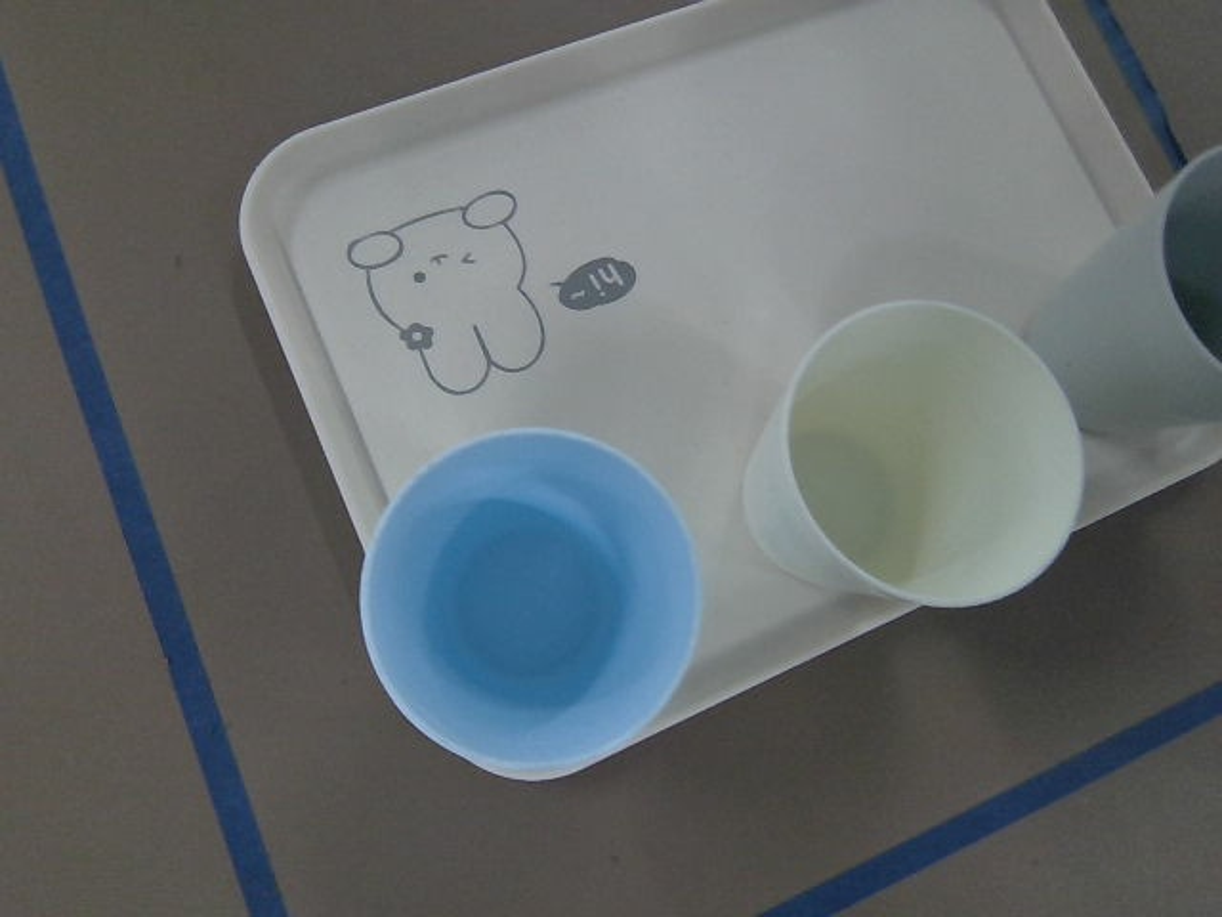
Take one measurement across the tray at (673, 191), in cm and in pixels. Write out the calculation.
Actual span ≈ 30.8 cm
Edges: (341, 487), (1136, 167)
Span in pixels = √((1136 - 341)² + (487 - 167)²) = 857 px
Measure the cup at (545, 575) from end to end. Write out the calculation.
Actual span ≈ 7.9 cm
Edges: (437, 739), (625, 456)
Span in pixels = √((625 - 437)² + (739 - 456)²) = 340 px
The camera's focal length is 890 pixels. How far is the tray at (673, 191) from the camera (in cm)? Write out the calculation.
Distance = focal length × actual span / span in pixels = 890 × 30.8 / 857 = 32.0 cm
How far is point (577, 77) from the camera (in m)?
0.315
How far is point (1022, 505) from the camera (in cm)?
23.9
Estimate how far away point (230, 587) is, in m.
0.274
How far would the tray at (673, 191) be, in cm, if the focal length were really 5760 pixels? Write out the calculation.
Distance = focal length × actual span / span in pixels = 5760 × 30.8 / 857 = 207.0 cm
